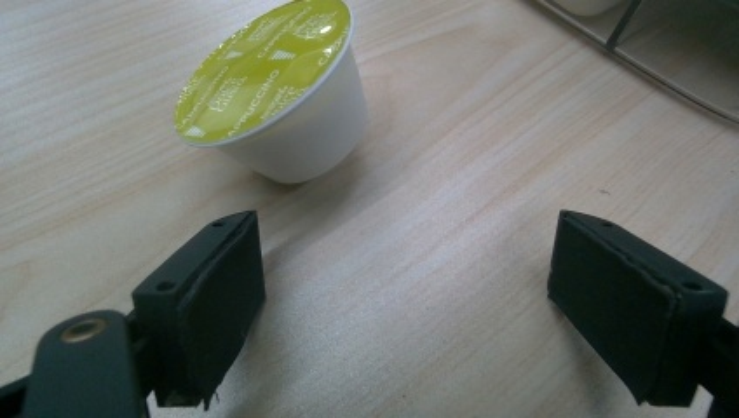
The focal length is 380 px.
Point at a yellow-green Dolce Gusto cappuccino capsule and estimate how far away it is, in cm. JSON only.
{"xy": [271, 105], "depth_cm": 8.4}
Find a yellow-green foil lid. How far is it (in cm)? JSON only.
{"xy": [265, 67], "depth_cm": 9.2}
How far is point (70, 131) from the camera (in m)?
0.13
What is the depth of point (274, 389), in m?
0.09
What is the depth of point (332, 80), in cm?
8.7
